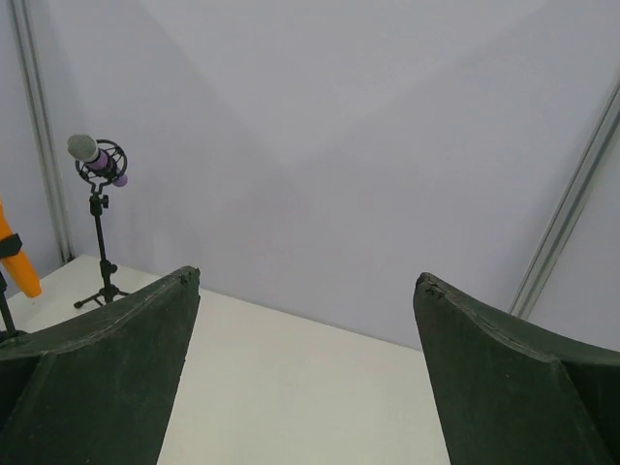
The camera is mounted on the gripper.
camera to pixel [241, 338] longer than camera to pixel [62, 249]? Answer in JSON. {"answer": false}
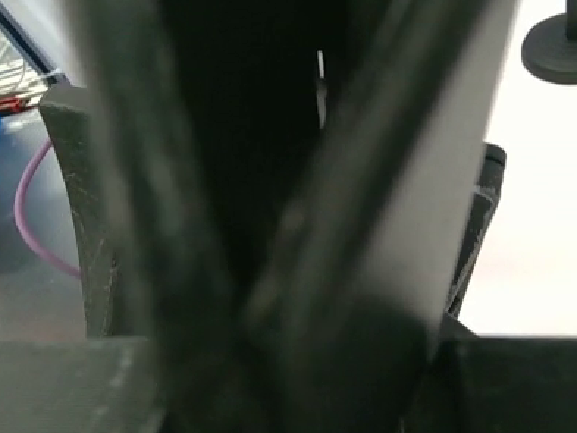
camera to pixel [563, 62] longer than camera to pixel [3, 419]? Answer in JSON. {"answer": true}
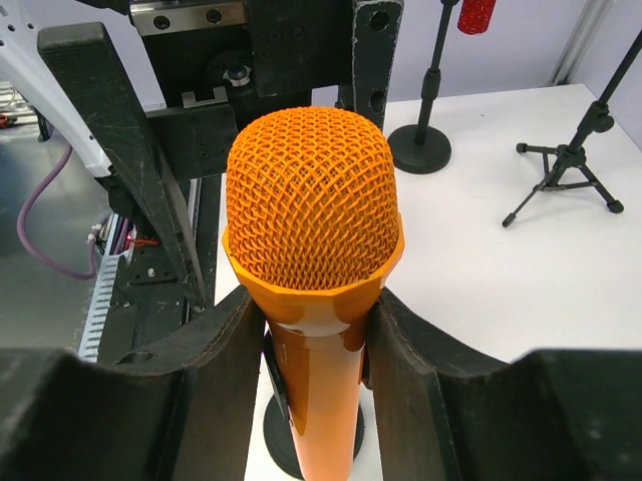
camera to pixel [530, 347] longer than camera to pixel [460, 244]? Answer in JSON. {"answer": false}
